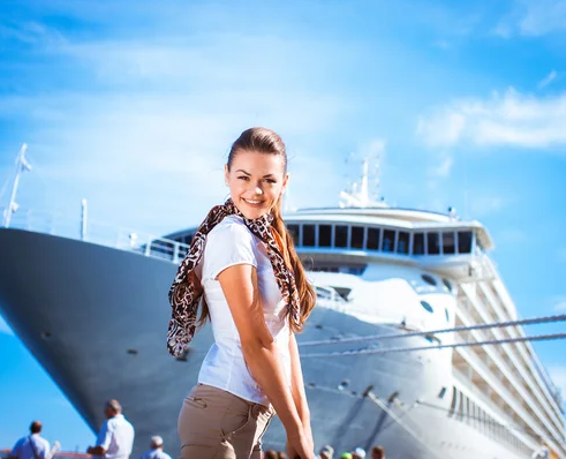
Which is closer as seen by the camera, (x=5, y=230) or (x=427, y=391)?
(x=5, y=230)

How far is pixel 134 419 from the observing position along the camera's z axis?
1457 cm

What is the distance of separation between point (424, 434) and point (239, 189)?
16.6 metres

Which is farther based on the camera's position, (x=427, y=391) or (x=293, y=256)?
(x=427, y=391)

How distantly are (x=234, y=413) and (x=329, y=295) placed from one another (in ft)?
47.7

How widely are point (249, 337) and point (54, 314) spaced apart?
12867mm

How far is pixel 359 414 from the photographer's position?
51.3ft

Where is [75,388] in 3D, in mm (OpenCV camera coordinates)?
(-3971, 3033, 15009)

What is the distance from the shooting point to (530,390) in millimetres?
38171

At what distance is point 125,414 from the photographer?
14.6m

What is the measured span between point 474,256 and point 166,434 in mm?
9589

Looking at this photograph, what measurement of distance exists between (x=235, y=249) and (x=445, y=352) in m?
17.1

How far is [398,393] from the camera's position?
16.6 meters

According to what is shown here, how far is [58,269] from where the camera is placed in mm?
13741

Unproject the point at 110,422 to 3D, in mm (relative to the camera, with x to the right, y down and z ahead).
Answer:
(-1564, 1747, 7101)

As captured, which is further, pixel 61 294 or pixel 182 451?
pixel 61 294

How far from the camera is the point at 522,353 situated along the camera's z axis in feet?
117

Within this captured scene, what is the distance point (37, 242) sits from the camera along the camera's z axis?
13.7 metres

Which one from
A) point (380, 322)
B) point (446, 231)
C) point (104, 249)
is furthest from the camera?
point (446, 231)

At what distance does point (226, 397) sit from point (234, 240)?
1.34ft

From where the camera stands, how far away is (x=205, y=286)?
2153 mm

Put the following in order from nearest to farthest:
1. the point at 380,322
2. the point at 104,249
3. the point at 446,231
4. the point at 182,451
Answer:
the point at 182,451 → the point at 104,249 → the point at 380,322 → the point at 446,231

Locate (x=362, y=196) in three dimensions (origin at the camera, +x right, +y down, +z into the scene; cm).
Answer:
(266, -110, 2605)
